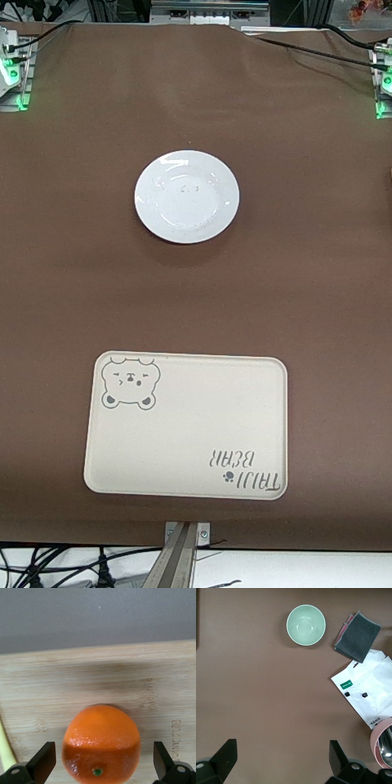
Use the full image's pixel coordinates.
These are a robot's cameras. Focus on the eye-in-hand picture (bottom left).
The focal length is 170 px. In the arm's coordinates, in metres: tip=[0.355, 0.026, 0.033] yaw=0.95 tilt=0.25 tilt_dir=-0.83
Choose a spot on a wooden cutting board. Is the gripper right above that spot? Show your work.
Wooden cutting board: pixel (105, 689)
Going straight down, the gripper lands at: (105, 745)
Offset right in the picture ≈ 0.000 m
Offset up in the picture ≈ 0.049 m
Picture right, in the arm's axes = (cos(yaw), sin(yaw)) = (cos(0.95), sin(0.95)) = (0.582, 0.813)
Picture up, in the arm's axes = (-sin(yaw), cos(yaw)) = (-0.813, 0.582)
Move = offset right × picture right + offset up × picture up = 0.000 × (0.582, 0.813) + 0.049 × (-0.813, 0.582) = (-0.040, 0.029) m
Goal = tip + move = (0.355, 0.026) + (-0.040, 0.029) = (0.315, 0.055) m
Distance to move = √((-0.040)² + 0.029²) = 0.049 m
Lined up (within 0.02 m)? 0.049 ≥ 0.02, so no
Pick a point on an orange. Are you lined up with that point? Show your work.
Orange: pixel (101, 743)
Going straight down, the gripper lands at: (105, 745)
Offset right in the picture ≈ 0.001 m
Offset up in the picture ≈ 0.024 m
Picture right, in the arm's axes = (cos(yaw), sin(yaw)) = (cos(0.95), sin(0.95)) = (0.582, 0.813)
Picture up, in the arm's axes = (-sin(yaw), cos(yaw)) = (-0.813, 0.582)
Move = offset right × picture right + offset up × picture up = 0.001 × (0.582, 0.813) + 0.024 × (-0.813, 0.582) = (-0.019, 0.015) m
Goal = tip + move = (0.355, 0.026) + (-0.019, 0.015) = (0.336, 0.041) m
Distance to move = √((-0.019)² + 0.015²) = 0.024 m
Lined up (within 0.02 m)? 0.024 ≥ 0.02, so no
